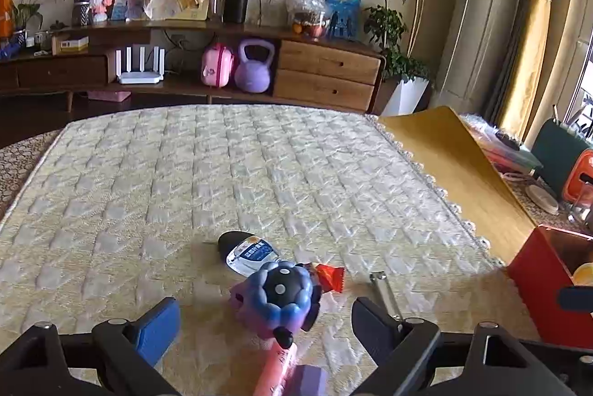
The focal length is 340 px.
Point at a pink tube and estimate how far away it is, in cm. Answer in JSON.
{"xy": [281, 360], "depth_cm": 19.4}
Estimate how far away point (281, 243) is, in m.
0.30
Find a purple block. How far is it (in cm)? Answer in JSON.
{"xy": [306, 383], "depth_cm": 18.4}
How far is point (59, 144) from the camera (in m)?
0.38
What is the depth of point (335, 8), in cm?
154.8
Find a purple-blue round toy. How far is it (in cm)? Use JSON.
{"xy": [271, 303], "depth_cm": 19.7}
